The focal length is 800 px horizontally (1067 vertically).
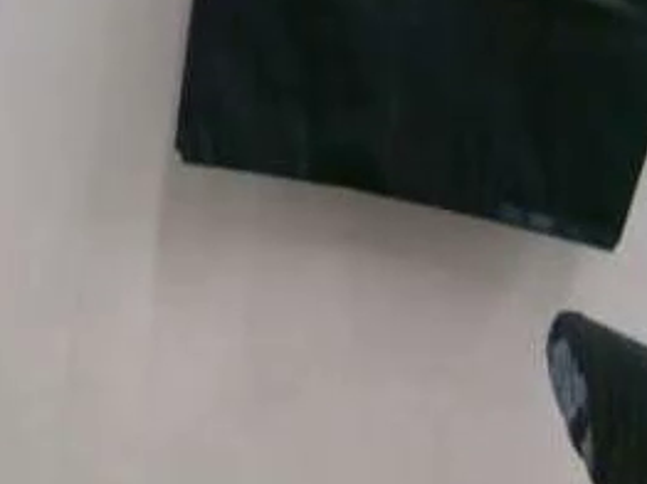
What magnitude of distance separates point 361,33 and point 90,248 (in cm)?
20.9

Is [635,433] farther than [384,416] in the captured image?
No

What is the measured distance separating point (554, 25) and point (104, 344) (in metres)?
0.337

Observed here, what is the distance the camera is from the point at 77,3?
49.2 cm

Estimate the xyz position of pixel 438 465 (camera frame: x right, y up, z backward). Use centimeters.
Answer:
(9.0, -13.7, -66.8)

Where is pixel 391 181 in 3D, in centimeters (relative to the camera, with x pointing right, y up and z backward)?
(4.1, 2.8, -54.2)

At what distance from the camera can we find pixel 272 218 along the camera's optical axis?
570 millimetres

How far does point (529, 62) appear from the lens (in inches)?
21.52

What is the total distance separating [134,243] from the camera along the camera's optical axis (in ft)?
1.800

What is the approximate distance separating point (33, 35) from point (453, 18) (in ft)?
0.855

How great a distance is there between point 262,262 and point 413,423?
16.6 cm

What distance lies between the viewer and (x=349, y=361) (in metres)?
0.620

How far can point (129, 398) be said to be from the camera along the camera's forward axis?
1.917ft

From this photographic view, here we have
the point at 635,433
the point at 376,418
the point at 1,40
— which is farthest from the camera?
the point at 376,418

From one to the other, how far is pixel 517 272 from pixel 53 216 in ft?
1.122

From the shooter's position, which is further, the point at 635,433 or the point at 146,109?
the point at 146,109

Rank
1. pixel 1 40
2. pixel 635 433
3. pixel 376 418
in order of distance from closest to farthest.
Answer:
pixel 635 433
pixel 1 40
pixel 376 418

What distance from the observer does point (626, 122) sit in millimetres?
577

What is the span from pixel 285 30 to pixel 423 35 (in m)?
0.088

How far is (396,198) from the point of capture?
1.794 feet

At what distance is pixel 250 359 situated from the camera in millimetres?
599

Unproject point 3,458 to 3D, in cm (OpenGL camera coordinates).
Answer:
(-24.3, -12.3, -57.1)

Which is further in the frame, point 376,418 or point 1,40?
point 376,418
